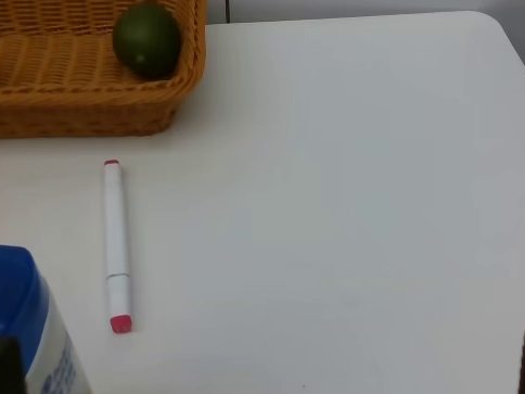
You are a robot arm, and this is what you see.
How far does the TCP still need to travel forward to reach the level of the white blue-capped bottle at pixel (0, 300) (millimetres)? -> I'd say 119 mm.
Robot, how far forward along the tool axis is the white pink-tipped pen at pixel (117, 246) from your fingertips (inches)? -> Something like 12.0 in.
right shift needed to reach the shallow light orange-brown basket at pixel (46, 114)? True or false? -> false
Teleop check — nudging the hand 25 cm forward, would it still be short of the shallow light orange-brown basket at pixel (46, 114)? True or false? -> true
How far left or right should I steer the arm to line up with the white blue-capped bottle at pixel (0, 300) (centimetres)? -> Roughly 9.4 cm left for the white blue-capped bottle at pixel (0, 300).
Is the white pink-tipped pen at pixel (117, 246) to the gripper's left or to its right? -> I'd say left.
